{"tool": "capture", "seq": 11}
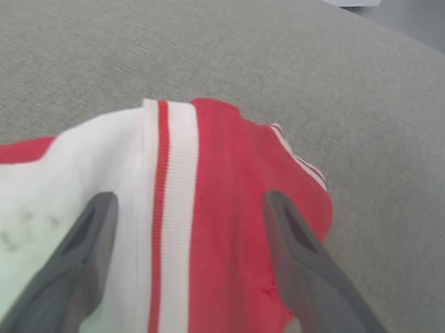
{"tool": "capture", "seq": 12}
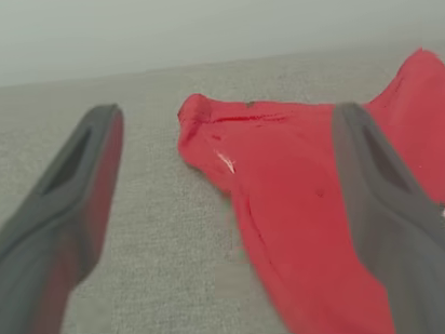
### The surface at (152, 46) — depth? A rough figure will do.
around 65 cm

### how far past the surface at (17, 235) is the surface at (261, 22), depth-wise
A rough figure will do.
around 56 cm

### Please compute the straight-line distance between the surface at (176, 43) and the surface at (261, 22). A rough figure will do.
around 11 cm

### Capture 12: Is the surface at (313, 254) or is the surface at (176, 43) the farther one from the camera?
the surface at (176, 43)

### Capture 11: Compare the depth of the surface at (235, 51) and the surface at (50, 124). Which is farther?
the surface at (235, 51)

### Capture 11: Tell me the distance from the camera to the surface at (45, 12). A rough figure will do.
around 30 cm

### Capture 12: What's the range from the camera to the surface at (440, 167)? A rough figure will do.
around 29 cm

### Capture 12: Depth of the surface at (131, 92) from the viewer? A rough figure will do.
around 44 cm

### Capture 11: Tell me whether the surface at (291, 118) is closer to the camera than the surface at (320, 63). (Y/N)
Y

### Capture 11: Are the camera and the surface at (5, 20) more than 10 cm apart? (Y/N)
Y

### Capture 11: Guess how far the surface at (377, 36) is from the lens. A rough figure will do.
around 39 cm

